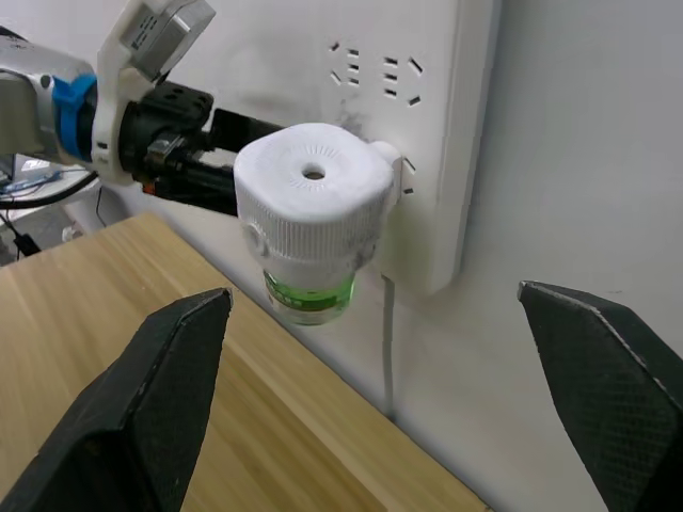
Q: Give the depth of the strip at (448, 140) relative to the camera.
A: approximately 168 mm
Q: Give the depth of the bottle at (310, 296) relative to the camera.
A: approximately 174 mm
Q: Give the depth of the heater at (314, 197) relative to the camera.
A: approximately 141 mm
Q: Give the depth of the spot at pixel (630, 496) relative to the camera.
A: approximately 66 mm
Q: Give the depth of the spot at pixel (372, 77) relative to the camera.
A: approximately 177 mm
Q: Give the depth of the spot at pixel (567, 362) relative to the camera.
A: approximately 84 mm
